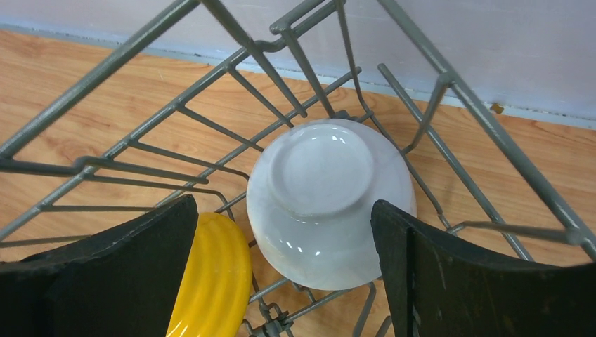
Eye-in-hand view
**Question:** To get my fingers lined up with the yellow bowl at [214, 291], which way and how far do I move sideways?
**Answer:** left: 0.044 metres

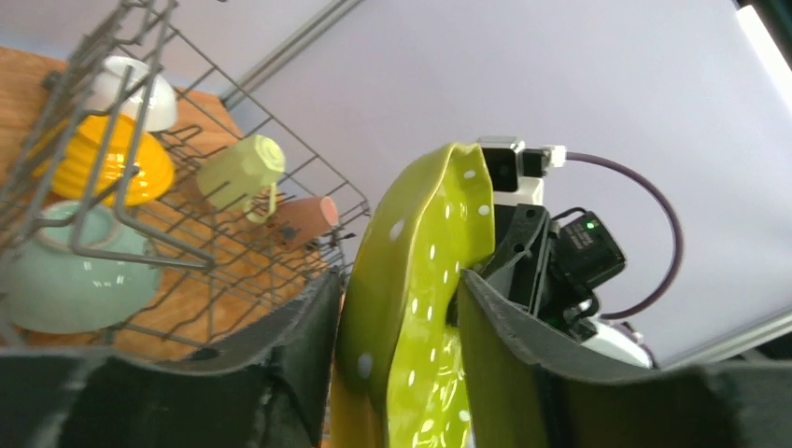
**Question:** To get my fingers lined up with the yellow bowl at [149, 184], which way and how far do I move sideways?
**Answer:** left: 0.264 metres

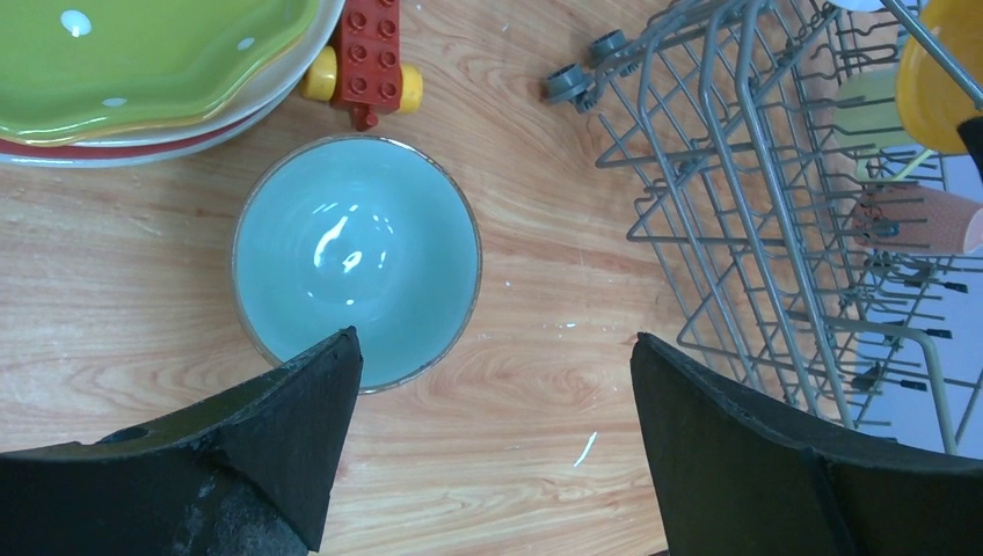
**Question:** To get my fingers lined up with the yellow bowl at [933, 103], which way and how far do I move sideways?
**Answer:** right: 0.284 metres

